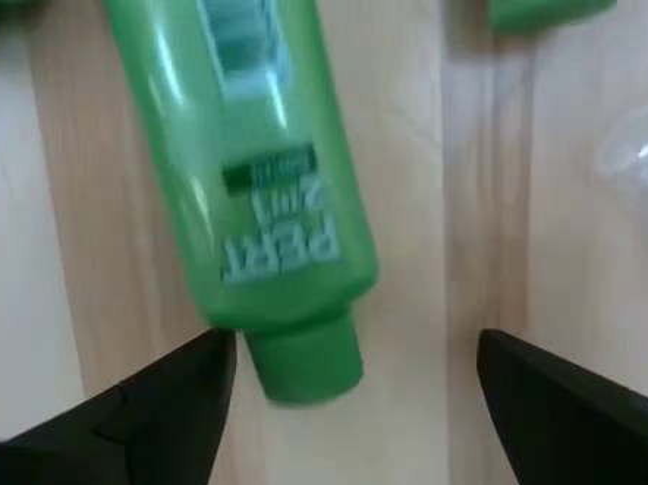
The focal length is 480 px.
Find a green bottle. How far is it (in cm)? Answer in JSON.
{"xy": [226, 60], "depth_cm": 8.1}
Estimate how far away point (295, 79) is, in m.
0.083
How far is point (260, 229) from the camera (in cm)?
8.7
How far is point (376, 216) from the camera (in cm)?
11.2
